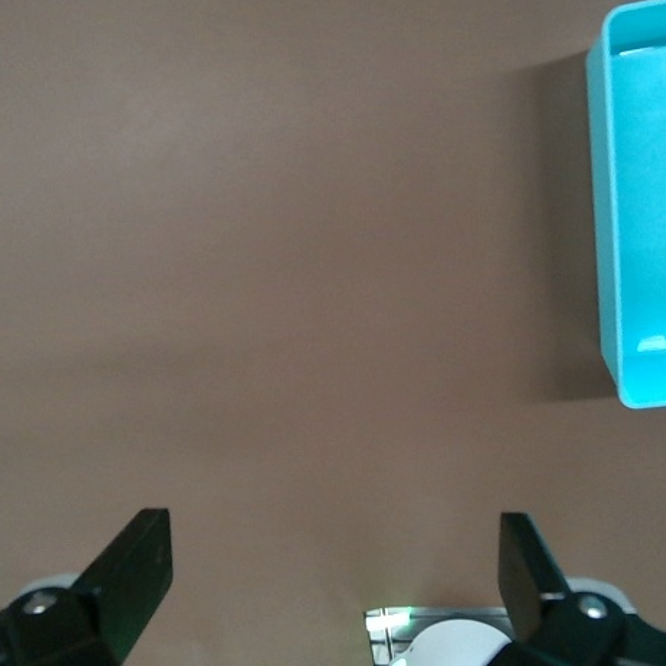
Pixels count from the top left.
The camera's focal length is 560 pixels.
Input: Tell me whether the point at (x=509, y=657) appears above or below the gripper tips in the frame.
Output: Below.
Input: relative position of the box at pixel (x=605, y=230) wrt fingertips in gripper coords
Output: Right: 213 millimetres, up: 100 millimetres, forward: 333 millimetres.
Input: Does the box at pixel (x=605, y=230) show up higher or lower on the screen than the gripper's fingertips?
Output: Higher.
